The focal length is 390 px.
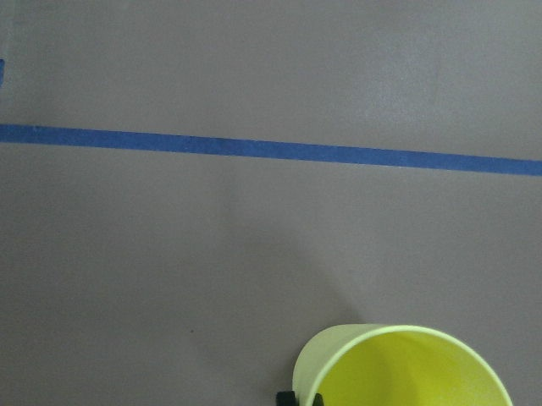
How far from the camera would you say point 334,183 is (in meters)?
0.23

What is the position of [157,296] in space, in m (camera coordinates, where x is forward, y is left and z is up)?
(0.208, 0.060, -0.048)

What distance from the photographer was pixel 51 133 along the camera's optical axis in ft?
0.70

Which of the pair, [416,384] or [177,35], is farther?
[177,35]

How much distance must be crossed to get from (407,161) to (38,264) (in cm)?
21.3

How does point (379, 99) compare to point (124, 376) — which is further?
point (379, 99)

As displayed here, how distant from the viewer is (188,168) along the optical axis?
8.69 inches

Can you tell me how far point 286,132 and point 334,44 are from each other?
0.216ft

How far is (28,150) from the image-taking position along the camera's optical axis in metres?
0.21

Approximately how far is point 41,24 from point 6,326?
16.6 cm

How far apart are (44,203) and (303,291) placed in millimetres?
147

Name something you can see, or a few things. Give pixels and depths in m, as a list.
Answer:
- cup [401, 368]: 0.209 m

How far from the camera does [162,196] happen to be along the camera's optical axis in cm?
21.6

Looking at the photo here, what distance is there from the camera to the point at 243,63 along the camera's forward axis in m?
0.23

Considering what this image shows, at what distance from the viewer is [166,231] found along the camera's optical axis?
0.21 meters

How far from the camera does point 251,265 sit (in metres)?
0.22

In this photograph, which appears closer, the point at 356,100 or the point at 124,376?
the point at 124,376

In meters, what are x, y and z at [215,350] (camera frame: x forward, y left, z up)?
(0.207, 0.029, -0.077)
